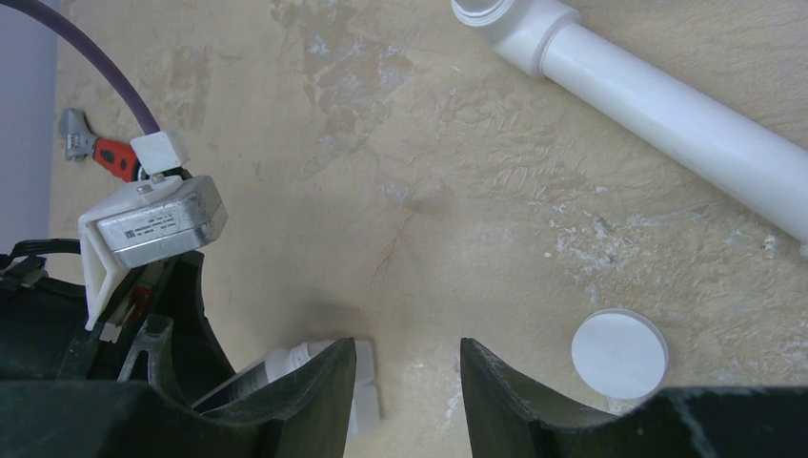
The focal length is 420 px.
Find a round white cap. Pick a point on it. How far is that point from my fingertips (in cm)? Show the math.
Where the fingertips would meet: at (404, 336), depth ≈ 14.6 cm
Round white cap: at (618, 341), depth ≈ 18.5 cm
Ahead = object depth - fingertip depth = 18.5 - 14.6 = 3.9 cm
Right of the fingertips ≈ 9.6 cm
Down from the fingertips ≈ 1.2 cm
Total distance = √(ahead² + right² + down²) = √(3.9² + 9.6² + 1.2²) = 10.4 cm
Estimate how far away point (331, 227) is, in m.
0.296
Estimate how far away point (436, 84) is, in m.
0.250
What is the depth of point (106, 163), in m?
0.462
